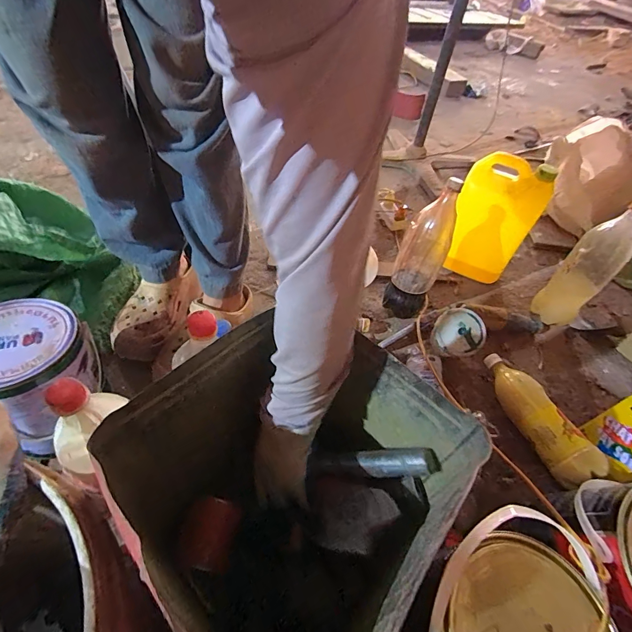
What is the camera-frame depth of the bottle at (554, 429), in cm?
67.3
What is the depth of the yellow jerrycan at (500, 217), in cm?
87.5
